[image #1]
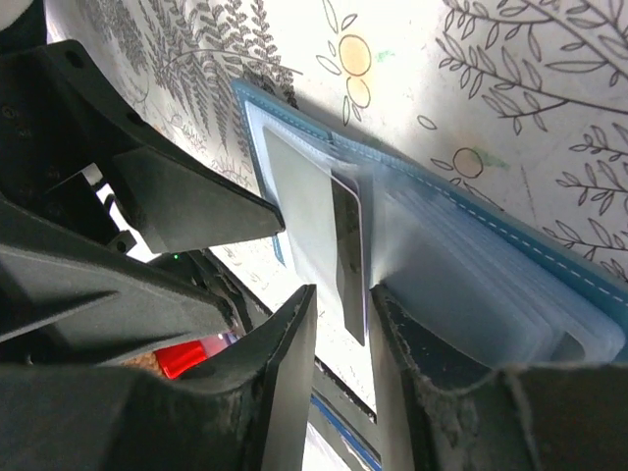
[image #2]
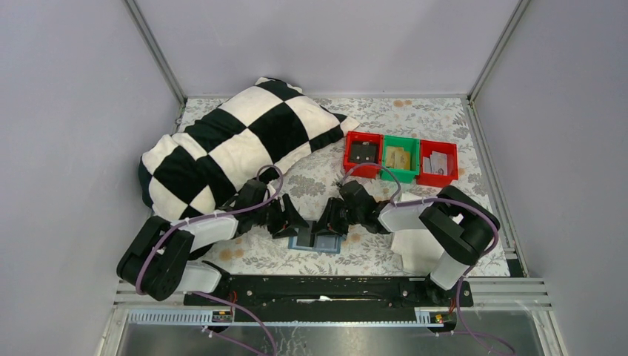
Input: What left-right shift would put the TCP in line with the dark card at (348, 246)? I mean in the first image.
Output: Right 2 mm
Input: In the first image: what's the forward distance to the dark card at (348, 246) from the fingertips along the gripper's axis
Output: 9 mm
